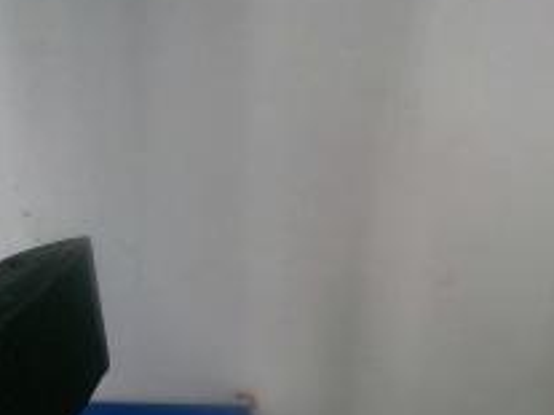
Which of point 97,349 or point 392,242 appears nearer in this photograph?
point 97,349

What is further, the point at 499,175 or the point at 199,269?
the point at 199,269

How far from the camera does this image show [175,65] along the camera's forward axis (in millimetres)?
225

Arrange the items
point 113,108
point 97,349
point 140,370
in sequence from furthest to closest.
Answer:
1. point 140,370
2. point 113,108
3. point 97,349

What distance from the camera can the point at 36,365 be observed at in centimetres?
7.5

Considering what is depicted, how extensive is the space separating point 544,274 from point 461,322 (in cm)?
3.9

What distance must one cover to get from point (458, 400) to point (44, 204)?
19.3 centimetres

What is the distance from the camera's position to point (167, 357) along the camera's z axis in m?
0.25

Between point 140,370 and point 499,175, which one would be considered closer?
point 499,175

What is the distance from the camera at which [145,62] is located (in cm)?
22.6

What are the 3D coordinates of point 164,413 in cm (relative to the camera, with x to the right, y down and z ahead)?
(-4.8, 8.9, 24.9)

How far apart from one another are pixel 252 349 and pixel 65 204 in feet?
0.32

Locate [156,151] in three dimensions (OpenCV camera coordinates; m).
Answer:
(-0.046, -0.022, 0.233)

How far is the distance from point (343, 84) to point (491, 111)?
0.06 meters

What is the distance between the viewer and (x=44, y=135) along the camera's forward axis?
0.24 metres

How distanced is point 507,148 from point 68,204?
0.17 meters

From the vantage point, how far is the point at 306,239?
234mm

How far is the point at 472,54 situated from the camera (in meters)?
0.21

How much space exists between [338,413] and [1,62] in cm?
19.7

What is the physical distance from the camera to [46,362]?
7.7 centimetres

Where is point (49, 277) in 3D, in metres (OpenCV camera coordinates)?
(-0.030, 0.009, 0.079)

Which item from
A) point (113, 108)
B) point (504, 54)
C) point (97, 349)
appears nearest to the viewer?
point (97, 349)

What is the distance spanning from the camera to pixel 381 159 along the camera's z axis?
0.735 ft
